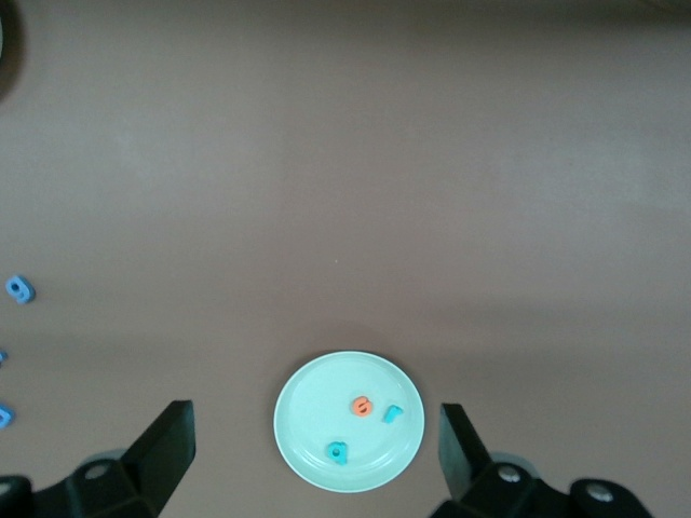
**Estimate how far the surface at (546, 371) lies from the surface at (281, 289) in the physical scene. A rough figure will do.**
38 centimeters

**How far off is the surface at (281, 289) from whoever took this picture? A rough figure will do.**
55 centimeters

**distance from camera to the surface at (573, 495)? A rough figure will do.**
10 centimeters

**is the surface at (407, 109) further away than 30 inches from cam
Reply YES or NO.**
NO

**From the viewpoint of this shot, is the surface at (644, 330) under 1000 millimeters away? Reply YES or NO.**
YES

